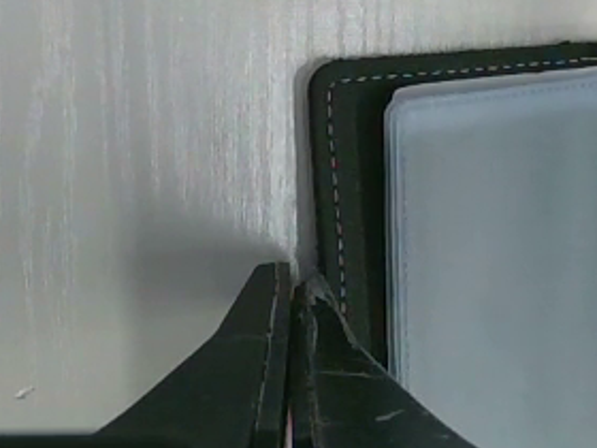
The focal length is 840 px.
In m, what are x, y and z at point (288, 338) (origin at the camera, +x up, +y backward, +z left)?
(-0.015, -0.110, 0.001)

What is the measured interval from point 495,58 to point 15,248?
91 millimetres

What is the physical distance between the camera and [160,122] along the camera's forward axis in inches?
5.43

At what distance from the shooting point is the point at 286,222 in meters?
0.149

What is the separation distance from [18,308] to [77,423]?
0.024 m

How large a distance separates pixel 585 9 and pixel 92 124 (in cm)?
9.6

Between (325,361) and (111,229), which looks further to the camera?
(111,229)

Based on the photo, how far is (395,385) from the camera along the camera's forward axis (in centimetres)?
9.4

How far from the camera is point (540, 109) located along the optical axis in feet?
0.512

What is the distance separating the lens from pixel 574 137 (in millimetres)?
159

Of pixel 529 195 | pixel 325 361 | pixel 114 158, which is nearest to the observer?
pixel 325 361

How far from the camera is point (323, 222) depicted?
0.149m

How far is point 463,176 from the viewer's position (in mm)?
153

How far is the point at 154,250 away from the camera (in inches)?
5.61

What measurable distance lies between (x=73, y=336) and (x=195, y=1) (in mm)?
60

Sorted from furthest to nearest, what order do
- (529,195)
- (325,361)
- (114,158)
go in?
(529,195) > (114,158) > (325,361)

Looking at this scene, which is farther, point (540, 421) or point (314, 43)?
point (540, 421)

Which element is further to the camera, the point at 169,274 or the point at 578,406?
the point at 578,406

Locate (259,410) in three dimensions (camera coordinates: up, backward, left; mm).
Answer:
(-19, -86, 4)

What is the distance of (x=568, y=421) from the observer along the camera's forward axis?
0.171 m

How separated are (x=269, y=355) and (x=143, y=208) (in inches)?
1.88

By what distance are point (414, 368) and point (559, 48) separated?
6.7cm

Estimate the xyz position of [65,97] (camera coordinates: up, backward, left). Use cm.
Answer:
(2.0, -13.2, 3.7)
